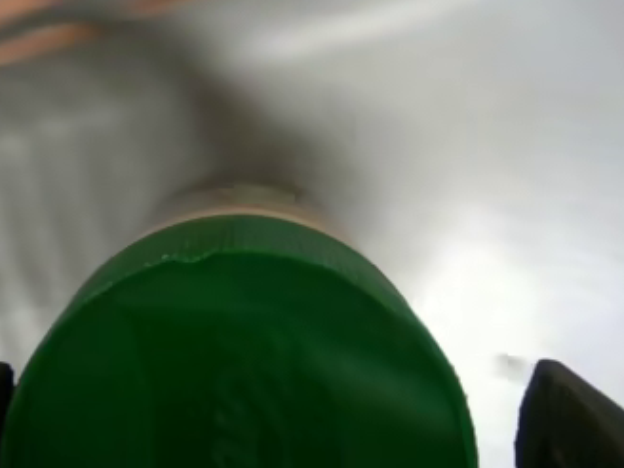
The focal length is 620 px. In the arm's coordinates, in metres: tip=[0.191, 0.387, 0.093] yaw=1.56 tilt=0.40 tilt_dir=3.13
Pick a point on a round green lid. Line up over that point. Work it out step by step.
Round green lid: at (238, 381)
Spot straight below the gripper: (231, 401)
Error right in the picture: about 0.001 m
Error up in the picture: about 0.010 m
Picture right, in the arm's axes = (cos(yaw), sin(yaw)) = (cos(1.56), sin(1.56)) = (0.011, 1.000)
Picture up, in the arm's axes = (-sin(yaw), cos(yaw)) = (-1.000, 0.011)
Move = error right * picture right + error up * picture up = 0.001 * (0.011, 1.000) + 0.010 * (-1.000, 0.011) = (-0.010, 0.001) m
New position = tip + move = (0.191, 0.387) + (-0.010, 0.001) = (0.181, 0.388) m
Distance to move = sqrt((-0.010)^2 + 0.001^2) = 0.010 m
Lined up already (within 0.02 m)? 0.010 < 0.02, so yes
